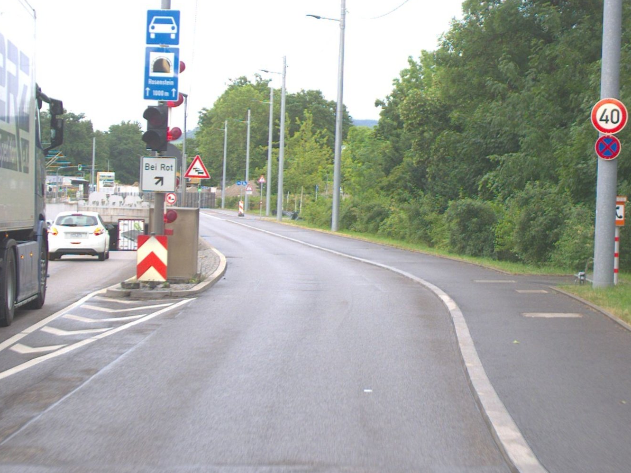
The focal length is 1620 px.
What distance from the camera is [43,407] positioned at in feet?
38.9

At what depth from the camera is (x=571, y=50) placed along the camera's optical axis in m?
49.0

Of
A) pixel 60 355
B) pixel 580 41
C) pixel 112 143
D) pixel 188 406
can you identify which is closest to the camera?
pixel 188 406

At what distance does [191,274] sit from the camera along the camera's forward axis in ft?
97.5

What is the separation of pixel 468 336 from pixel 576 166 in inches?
1057

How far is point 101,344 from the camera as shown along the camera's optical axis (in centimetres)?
1726

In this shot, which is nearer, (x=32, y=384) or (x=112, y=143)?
(x=32, y=384)

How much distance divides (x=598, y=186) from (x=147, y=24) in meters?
19.3

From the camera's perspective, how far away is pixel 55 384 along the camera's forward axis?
13.4 m

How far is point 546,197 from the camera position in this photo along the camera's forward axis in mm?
48898

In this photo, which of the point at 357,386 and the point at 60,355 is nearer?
the point at 357,386

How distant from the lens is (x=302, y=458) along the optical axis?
32.3ft

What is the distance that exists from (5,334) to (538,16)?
3872 centimetres

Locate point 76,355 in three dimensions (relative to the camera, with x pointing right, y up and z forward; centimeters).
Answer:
(-236, -116, 1599)

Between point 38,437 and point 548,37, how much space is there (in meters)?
47.5

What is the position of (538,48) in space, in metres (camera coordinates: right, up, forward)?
(7.65, 6.44, 56.01)

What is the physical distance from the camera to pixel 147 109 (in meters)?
26.9

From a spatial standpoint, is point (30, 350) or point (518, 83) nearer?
point (30, 350)

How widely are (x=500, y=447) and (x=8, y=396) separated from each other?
13.6 ft

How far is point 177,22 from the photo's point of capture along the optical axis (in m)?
27.0

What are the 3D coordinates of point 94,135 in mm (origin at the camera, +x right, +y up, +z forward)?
(-3692, 1673, 27055)

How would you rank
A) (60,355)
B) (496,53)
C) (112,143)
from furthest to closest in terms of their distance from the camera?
(496,53), (112,143), (60,355)

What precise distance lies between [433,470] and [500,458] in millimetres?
649
